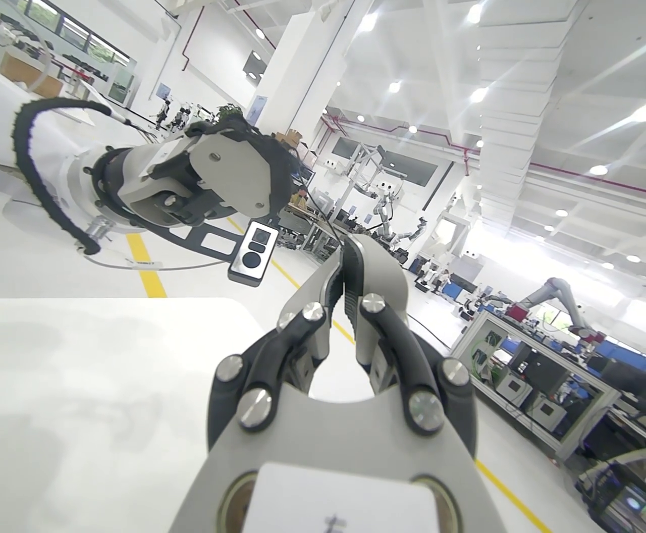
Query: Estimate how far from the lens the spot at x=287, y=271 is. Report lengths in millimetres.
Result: 3022
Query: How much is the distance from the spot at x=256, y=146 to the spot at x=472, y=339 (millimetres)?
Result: 3329
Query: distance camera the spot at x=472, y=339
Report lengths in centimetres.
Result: 277.2
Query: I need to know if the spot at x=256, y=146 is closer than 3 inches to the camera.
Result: no
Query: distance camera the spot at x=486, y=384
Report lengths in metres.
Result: 2.626
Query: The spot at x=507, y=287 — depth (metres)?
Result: 6.190
